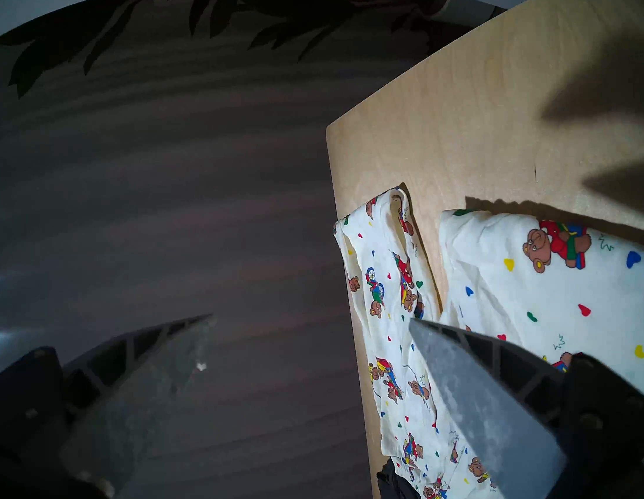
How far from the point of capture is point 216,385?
108.5 centimetres

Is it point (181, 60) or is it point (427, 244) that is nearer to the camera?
point (427, 244)

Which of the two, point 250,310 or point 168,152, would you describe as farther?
point 250,310

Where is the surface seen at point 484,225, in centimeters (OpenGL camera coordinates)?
(12.0, 1.7, -20.4)

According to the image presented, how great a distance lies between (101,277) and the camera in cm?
89.1

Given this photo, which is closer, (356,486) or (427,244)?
(427,244)

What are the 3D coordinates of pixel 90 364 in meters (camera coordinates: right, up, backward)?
(-0.056, -0.028, -0.059)

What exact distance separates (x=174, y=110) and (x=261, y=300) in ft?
2.433

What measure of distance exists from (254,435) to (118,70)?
1.507m

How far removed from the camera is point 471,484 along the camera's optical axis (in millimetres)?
288

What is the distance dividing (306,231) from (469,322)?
86.5 cm

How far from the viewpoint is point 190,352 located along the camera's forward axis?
0.290 feet

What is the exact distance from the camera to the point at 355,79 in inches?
40.85

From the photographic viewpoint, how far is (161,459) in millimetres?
1066

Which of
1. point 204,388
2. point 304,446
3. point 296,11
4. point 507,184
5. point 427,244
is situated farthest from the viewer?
point 304,446

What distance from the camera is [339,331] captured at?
3.929 feet

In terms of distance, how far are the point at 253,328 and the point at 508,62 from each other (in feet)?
3.573

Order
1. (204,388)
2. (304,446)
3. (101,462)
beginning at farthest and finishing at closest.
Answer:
1. (304,446)
2. (204,388)
3. (101,462)

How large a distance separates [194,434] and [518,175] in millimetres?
1395

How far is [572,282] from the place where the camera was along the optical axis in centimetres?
15.3

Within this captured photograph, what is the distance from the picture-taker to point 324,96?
1.015 meters

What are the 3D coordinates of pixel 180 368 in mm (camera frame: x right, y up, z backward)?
(-43, -37, -83)

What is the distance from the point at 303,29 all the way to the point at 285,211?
1.997 feet
